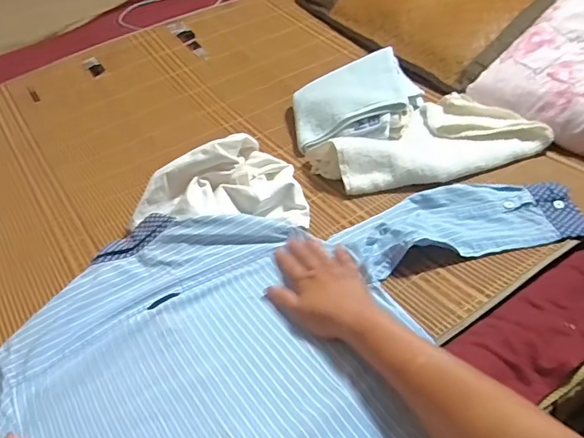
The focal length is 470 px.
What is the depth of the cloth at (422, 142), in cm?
73.5
